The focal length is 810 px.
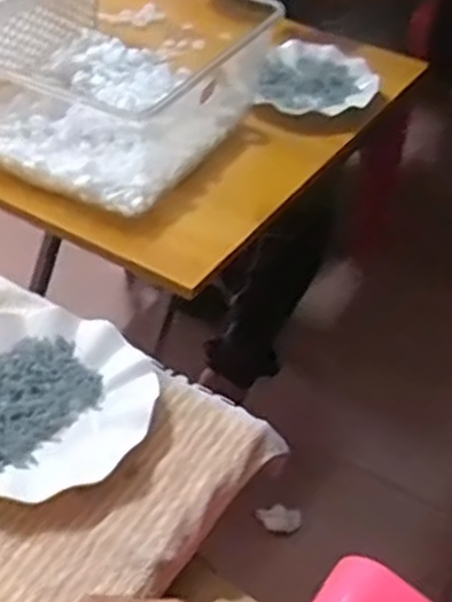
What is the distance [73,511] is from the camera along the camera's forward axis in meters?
0.541

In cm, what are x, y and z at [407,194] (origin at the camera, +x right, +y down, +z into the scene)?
(39.5, -23.2, 180.7)

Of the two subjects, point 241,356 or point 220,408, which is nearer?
point 220,408

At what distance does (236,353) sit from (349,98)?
398 millimetres

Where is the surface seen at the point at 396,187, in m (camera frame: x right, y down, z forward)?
(0.364, -0.242, 1.774)

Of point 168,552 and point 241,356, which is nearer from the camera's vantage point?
point 168,552

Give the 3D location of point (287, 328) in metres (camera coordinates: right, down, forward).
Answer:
(0.114, 0.053, 1.540)

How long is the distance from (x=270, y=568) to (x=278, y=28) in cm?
75.5

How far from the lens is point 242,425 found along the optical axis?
2.077 feet

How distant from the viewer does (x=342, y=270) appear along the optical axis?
1.511 m

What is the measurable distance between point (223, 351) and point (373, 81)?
0.423 m

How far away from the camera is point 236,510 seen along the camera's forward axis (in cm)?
114.3

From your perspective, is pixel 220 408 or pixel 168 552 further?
pixel 220 408

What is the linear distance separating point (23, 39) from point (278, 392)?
610 mm

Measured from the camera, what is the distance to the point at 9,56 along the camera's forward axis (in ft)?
3.149

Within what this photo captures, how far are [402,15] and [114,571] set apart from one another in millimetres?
1111

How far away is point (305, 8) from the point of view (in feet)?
4.527

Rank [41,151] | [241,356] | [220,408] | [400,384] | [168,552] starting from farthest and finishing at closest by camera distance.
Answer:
[400,384], [241,356], [41,151], [220,408], [168,552]

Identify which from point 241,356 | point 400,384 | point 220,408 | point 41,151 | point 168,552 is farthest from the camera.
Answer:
point 400,384

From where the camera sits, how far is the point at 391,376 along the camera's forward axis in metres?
1.527

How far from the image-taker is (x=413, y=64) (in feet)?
3.787

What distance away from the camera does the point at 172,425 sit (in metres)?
0.613

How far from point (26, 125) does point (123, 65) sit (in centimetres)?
15.5
